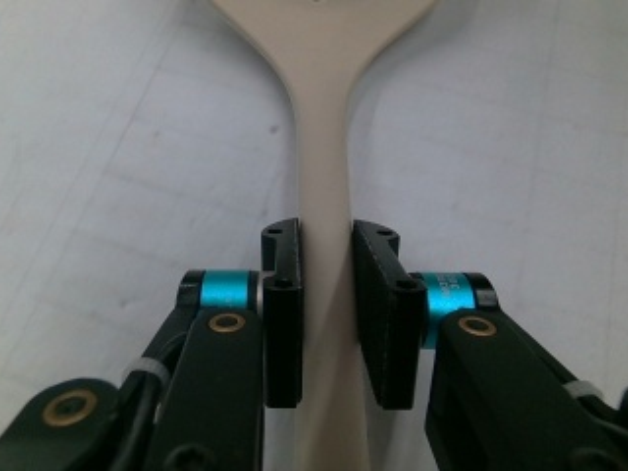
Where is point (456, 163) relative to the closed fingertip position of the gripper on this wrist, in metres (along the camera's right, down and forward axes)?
(0.040, -0.028, 0.014)

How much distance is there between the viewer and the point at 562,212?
0.12 meters

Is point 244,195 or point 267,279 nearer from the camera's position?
point 267,279

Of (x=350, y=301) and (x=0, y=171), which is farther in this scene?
(x=0, y=171)

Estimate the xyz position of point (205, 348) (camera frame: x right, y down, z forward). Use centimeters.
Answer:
(-1.5, 1.6, 5.9)

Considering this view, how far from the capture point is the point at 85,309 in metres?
0.11

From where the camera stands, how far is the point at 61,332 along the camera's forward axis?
105 millimetres

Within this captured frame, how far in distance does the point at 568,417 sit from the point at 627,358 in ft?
0.27

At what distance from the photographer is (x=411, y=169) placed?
0.414 feet

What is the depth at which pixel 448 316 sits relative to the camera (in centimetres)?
6.9

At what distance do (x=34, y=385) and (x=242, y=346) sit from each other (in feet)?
0.25

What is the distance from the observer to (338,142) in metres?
0.11

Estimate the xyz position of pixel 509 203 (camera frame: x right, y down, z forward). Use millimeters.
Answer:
(55, -9, 124)

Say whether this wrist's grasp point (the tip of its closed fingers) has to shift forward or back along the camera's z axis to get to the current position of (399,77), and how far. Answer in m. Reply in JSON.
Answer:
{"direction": "forward", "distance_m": 0.023}

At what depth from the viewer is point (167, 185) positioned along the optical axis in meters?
0.12

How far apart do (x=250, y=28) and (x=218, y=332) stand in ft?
0.33

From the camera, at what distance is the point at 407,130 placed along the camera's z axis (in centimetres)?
13.1

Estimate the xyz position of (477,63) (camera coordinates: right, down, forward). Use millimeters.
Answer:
(52, -55, 140)

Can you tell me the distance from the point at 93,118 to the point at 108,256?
0.04m

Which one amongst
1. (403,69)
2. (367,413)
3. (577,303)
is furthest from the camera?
(403,69)

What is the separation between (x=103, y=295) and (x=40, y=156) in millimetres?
49

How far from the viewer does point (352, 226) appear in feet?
0.33

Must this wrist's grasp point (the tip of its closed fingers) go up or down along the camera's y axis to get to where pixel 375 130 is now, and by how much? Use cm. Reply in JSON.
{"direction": "up", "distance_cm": 3.9}

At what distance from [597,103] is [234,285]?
13.0 centimetres

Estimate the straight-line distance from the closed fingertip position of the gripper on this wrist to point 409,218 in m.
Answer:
0.03

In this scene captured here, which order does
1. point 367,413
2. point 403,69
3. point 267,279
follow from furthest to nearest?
1. point 403,69
2. point 367,413
3. point 267,279
